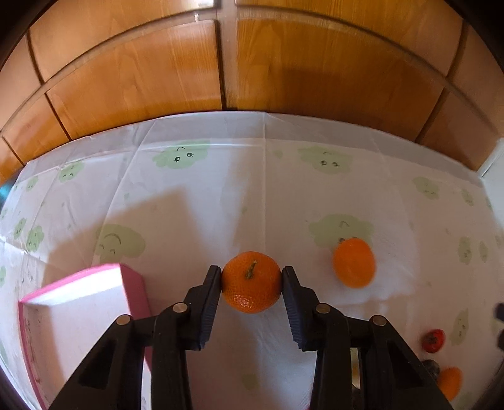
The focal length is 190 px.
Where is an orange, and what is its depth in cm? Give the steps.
Location: (251, 276)
Edge pixels: (251, 251), (251, 313)
Span in the image = 313 - 251 = 62 px
Actual span ≈ 3.7 cm
Depth = focal length · actual span / span in the image = 190 · 3.7 / 62 = 11.3 cm
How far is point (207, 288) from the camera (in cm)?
9.2
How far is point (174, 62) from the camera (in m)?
0.190
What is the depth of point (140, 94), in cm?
22.6
